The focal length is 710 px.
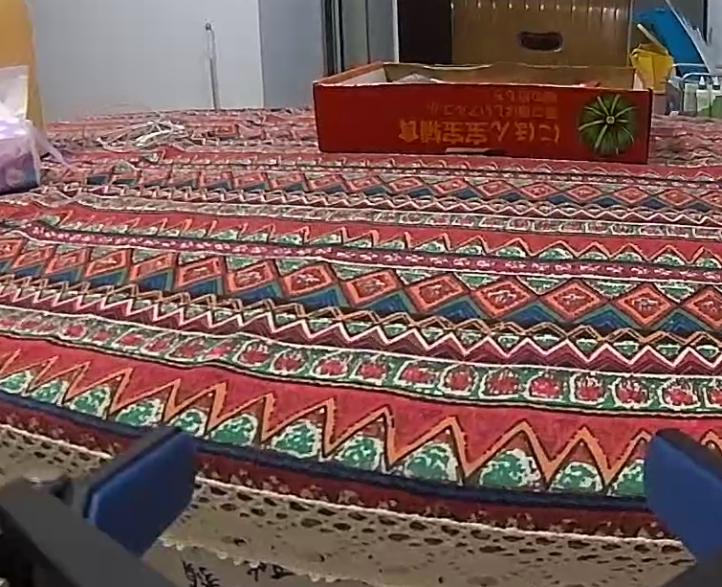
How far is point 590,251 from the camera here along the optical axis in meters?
0.41

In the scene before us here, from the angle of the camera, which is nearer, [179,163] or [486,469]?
[486,469]

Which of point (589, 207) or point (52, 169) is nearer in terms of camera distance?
point (589, 207)

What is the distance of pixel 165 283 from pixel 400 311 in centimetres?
14.2

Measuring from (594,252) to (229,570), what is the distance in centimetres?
27.6

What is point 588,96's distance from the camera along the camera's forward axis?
598 millimetres

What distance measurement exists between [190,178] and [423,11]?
4648mm

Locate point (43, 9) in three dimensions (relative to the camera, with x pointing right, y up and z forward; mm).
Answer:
(-1688, 1452, 3246)

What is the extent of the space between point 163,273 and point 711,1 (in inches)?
119.12

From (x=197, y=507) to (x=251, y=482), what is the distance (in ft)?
0.09

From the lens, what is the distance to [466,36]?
4.769ft

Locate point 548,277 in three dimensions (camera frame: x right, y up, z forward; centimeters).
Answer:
(10.1, 0.8, 37.4)

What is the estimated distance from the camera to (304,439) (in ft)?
0.83

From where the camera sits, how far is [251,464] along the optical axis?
0.799ft

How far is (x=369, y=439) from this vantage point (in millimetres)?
250

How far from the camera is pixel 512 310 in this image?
0.34 m

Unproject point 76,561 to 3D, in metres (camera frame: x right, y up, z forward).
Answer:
(-0.032, -0.029, 0.070)

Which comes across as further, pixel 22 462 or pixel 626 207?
pixel 626 207

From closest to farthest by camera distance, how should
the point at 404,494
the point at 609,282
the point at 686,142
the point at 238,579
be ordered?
the point at 404,494
the point at 238,579
the point at 609,282
the point at 686,142

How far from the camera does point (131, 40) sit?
3.18 metres

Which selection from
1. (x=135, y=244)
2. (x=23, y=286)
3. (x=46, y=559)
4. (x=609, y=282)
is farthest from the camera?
(x=135, y=244)

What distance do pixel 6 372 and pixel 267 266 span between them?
6.55 inches

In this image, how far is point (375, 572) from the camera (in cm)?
22.9
